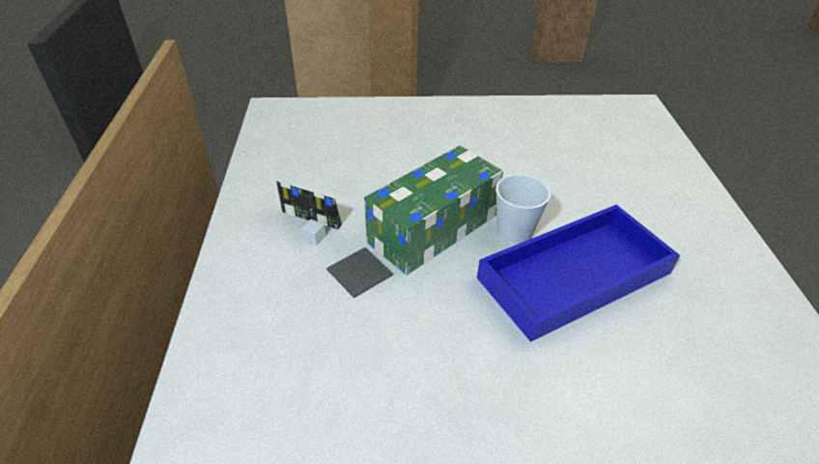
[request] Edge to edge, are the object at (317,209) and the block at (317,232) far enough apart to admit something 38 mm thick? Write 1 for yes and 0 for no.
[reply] 0
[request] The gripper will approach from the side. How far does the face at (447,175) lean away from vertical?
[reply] about 90°
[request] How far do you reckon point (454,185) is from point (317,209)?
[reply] about 230 mm
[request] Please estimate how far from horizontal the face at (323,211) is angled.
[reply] about 90°
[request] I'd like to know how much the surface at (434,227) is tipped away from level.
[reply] about 90°
